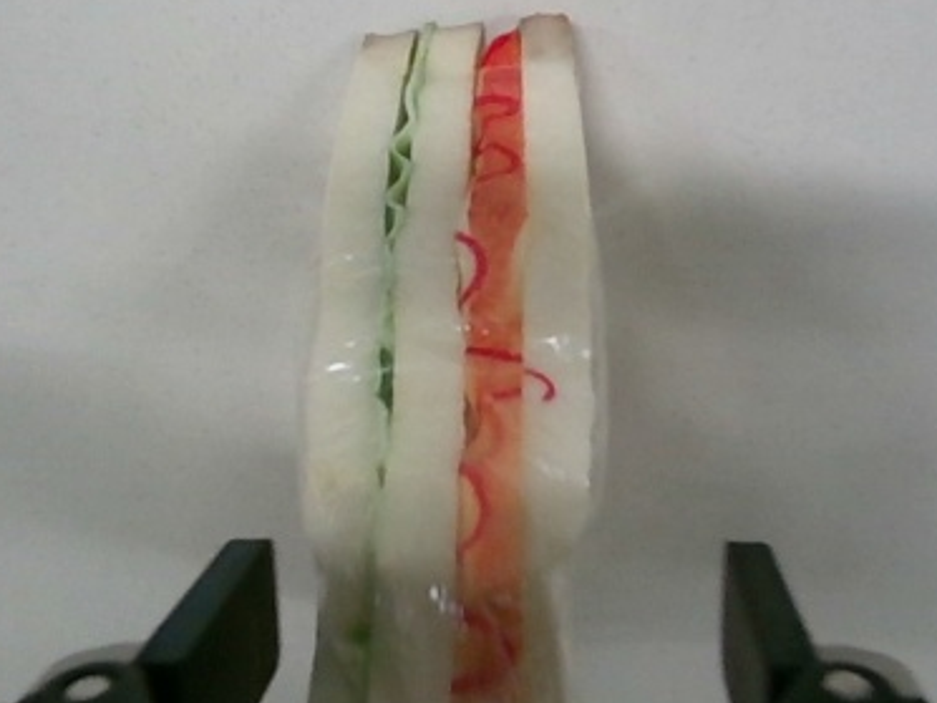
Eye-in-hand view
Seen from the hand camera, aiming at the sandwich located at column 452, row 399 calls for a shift up.
